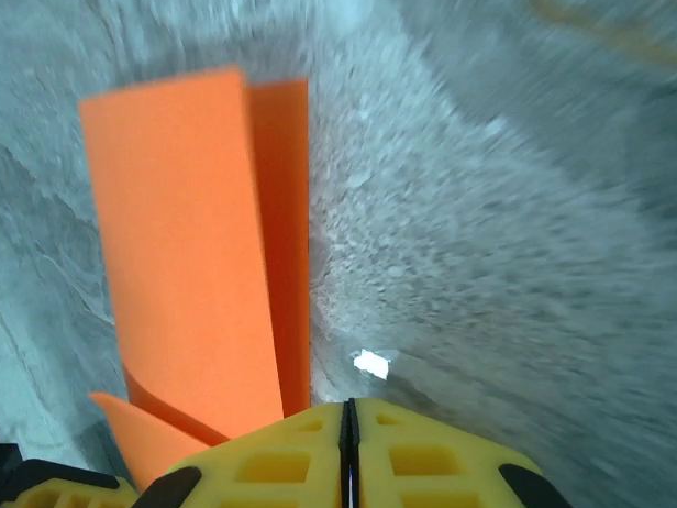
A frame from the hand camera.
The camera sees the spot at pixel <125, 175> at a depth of 130 millimetres.
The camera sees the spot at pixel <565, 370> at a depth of 70 millimetres.
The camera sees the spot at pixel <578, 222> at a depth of 65 millimetres.
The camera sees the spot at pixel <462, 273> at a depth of 79 millimetres.
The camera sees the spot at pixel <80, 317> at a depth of 203 millimetres.
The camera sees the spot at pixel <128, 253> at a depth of 141 millimetres.
